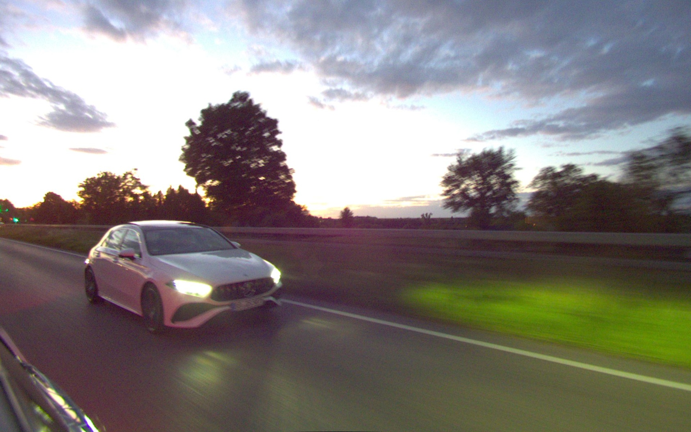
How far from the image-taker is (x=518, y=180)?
59.7m

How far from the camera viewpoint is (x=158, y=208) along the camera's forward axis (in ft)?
208

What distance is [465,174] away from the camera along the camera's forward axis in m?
58.2

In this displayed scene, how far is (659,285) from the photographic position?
510 cm

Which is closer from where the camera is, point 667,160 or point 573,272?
point 573,272

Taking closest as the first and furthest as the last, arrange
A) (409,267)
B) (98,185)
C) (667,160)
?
(409,267) → (667,160) → (98,185)

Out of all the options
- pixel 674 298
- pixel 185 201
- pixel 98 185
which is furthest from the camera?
pixel 98 185

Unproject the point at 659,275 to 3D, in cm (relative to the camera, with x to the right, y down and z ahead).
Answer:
(483, 89, 543)

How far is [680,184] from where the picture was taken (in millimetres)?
23656

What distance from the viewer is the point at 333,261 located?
798 cm

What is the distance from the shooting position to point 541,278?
5.66 m

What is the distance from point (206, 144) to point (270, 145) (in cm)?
592

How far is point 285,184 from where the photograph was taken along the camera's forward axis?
34.4 m

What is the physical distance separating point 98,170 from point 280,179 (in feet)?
158

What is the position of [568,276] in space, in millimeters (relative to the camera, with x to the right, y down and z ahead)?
(3124, 824, 4916)

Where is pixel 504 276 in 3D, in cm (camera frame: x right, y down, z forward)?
(282, 102, 614)

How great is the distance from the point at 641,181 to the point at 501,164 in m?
32.9

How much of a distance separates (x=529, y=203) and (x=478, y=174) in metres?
19.4

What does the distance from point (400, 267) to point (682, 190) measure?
97.1ft

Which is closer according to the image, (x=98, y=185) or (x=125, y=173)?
(x=125, y=173)

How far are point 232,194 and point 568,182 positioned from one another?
55.3m

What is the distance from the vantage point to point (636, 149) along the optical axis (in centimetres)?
2595

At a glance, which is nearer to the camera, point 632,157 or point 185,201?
point 632,157
